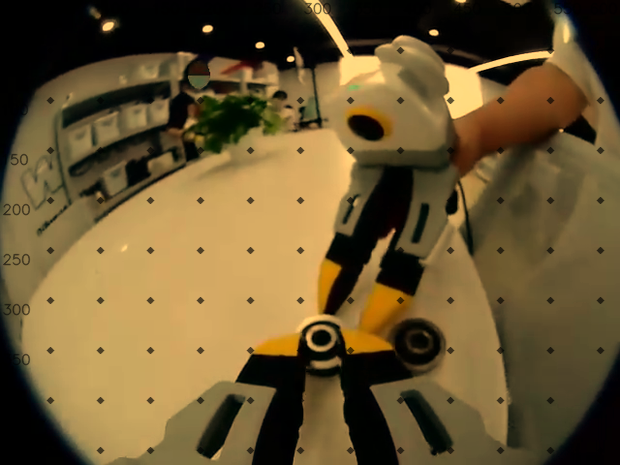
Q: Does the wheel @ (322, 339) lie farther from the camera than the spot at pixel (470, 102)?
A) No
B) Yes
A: A
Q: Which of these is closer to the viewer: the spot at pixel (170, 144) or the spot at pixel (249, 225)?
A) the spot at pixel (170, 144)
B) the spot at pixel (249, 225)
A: B
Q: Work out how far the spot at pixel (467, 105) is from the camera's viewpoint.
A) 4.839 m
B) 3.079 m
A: B
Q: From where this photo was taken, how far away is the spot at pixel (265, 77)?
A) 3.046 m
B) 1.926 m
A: A
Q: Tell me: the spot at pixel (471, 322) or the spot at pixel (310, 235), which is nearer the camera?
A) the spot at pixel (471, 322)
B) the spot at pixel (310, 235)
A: A
